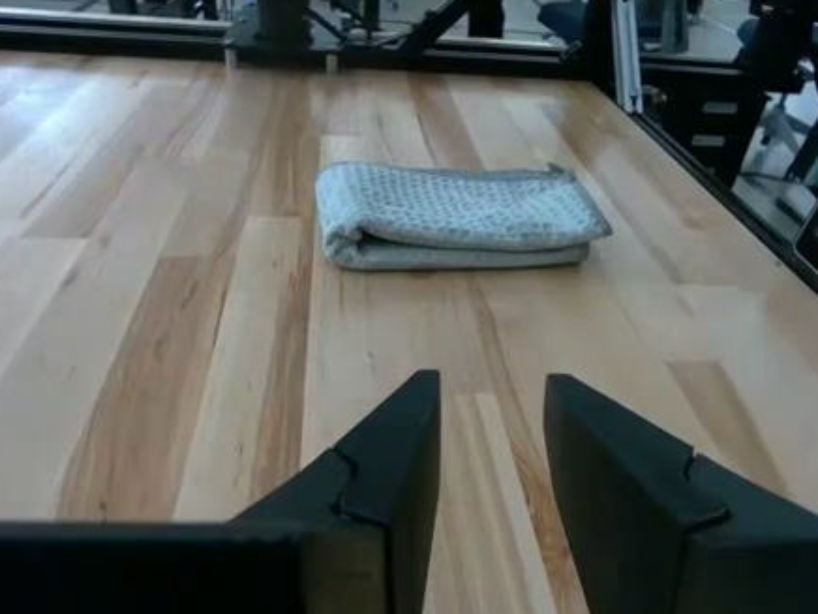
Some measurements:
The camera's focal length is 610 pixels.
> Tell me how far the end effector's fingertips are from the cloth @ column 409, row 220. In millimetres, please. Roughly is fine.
The gap is 295 millimeters.
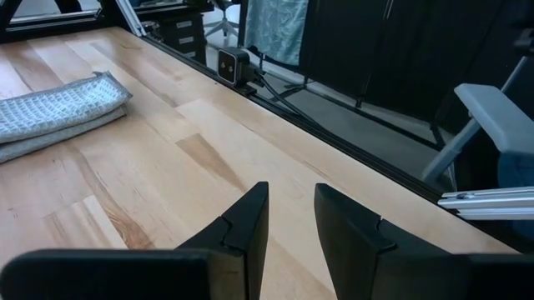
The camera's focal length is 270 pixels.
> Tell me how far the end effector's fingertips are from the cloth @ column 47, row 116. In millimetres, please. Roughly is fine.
The gap is 371 millimeters.
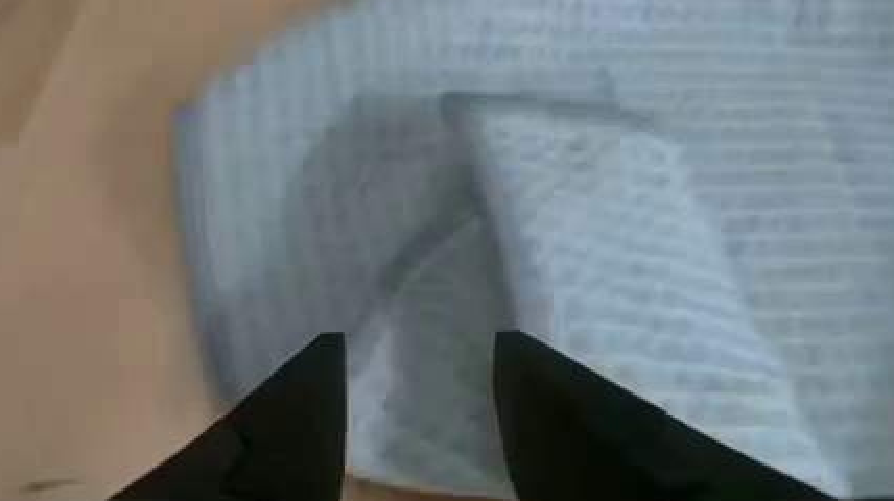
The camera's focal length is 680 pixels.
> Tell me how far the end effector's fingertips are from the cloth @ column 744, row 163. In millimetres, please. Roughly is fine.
The gap is 124 millimeters.
